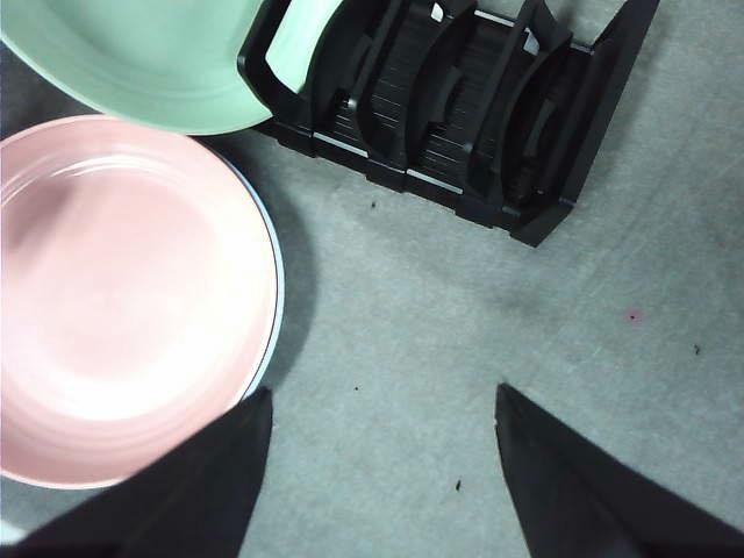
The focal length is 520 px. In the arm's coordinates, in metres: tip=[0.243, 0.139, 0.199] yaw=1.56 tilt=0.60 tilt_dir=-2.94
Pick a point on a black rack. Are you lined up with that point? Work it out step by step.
Black rack: at (509, 156)
Where the gripper would land if lowered straight down: (423, 397)
Offset right in the picture ~ 0.049 m
Offset up in the picture ~ 0.131 m
Picture right, in the arm's axes = (cos(yaw), sin(yaw)) = (cos(1.56), sin(1.56)) = (0.011, 1.000)
Picture up, in the arm's axes = (-sin(yaw), cos(yaw)) = (-1.000, 0.011)
Move = offset right * picture right + offset up * picture up = 0.049 * (0.011, 1.000) + 0.131 * (-1.000, 0.011) = (-0.130, 0.050) m
Target = tip + move = (0.243, 0.139) + (-0.130, 0.050) = (0.113, 0.189) m
Distance to move = sqrt((-0.130)**2 + 0.050**2) = 0.139 m
Lined up (within 0.02 m)? 0.139 >= 0.02, so no
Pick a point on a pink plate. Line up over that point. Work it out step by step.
Pink plate: at (143, 264)
Where the gripper would land if lowered straight down: (423, 397)
Offset right in the picture ~ -0.163 m
Offset up in the picture ~ 0.074 m
Picture right, in the arm's axes = (cos(yaw), sin(yaw)) = (cos(1.56), sin(1.56)) = (0.011, 1.000)
Picture up, in the arm's axes = (-sin(yaw), cos(yaw)) = (-1.000, 0.011)
Move = offset right * picture right + offset up * picture up = -0.163 * (0.011, 1.000) + 0.074 * (-1.000, 0.011) = (-0.076, -0.162) m
Target = tip + move = (0.243, 0.139) + (-0.076, -0.162) = (0.167, -0.023) m
Distance to move = sqrt((-0.076)**2 + (-0.162)**2) = 0.179 m
Lined up already (within 0.02 m)? 0.179 >= 0.02, so no
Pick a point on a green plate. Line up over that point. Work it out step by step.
Green plate: at (151, 63)
Where the gripper would land if lowered straight down: (423, 397)
Offset right in the picture ~ -0.139 m
Offset up in the picture ~ 0.170 m
Picture right, in the arm's axes = (cos(yaw), sin(yaw)) = (cos(1.56), sin(1.56)) = (0.011, 1.000)
Picture up, in the arm's axes = (-sin(yaw), cos(yaw)) = (-1.000, 0.011)
Move = offset right * picture right + offset up * picture up = -0.139 * (0.011, 1.000) + 0.170 * (-1.000, 0.011) = (-0.172, -0.137) m
Target = tip + move = (0.243, 0.139) + (-0.172, -0.137) = (0.071, 0.002) m
Distance to move = sqrt((-0.172)**2 + (-0.137)**2) = 0.220 m
Lined up already (within 0.02 m)? 0.220 >= 0.02, so no
